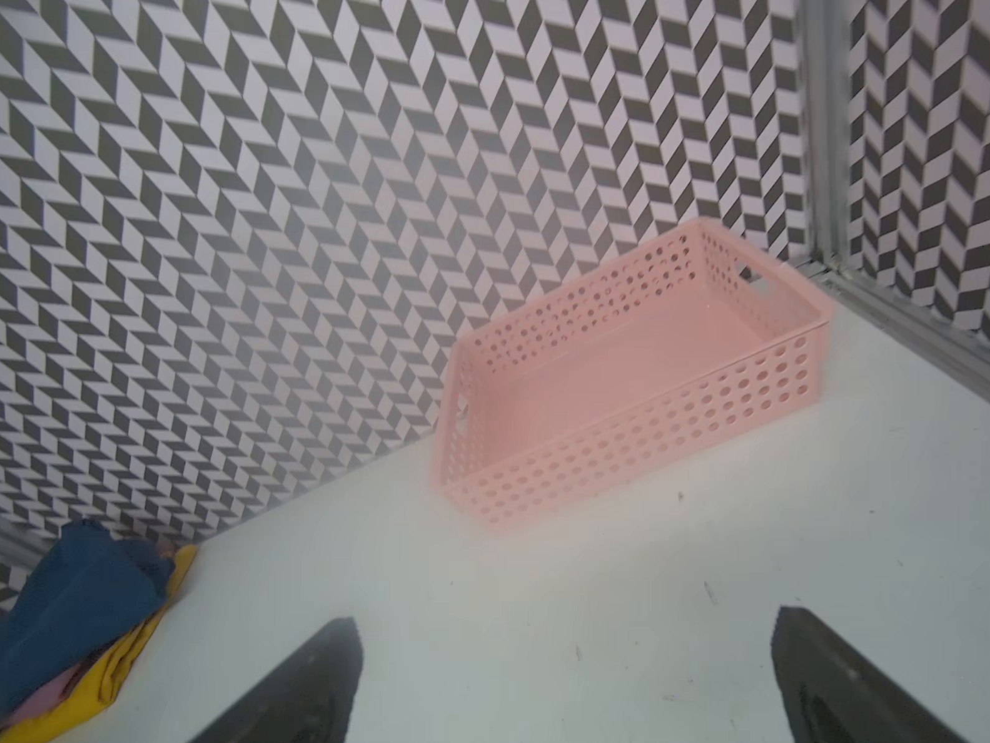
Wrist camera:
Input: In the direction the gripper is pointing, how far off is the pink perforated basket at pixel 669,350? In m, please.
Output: About 0.361 meters along the axis.
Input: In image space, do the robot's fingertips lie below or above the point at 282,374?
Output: The robot's fingertips appear below the point at 282,374 in the photo.
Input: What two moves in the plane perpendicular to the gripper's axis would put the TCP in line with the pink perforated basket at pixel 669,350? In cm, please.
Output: Shift 15.2 centimeters to the right and 8.4 centimeters down.
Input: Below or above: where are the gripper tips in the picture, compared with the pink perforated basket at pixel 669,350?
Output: The gripper tips appear below the pink perforated basket at pixel 669,350 in the picture.
